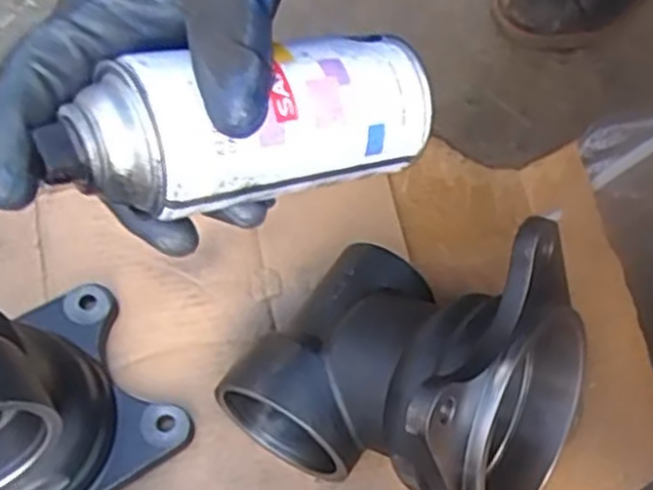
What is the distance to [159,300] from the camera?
62.3 cm

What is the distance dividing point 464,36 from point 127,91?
1.780ft

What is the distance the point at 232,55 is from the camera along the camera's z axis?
0.949 ft

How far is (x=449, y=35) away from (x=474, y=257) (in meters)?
0.26

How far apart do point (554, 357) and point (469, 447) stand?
0.14m

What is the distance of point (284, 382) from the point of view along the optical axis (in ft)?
1.54

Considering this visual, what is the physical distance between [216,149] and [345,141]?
0.06 meters

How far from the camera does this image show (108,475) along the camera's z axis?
52.6 cm

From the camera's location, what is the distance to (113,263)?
638 mm

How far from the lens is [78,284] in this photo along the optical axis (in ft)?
2.07

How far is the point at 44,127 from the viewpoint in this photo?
29.3 centimetres

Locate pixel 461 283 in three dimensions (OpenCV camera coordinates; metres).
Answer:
(0.112, 0.033, 0.621)

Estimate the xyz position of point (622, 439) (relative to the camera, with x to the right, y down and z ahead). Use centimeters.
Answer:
(22.1, 14.4, 53.1)

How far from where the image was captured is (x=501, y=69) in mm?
767

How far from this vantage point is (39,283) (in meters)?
0.63

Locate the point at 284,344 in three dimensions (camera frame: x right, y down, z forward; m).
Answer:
(-0.025, 0.065, 0.492)
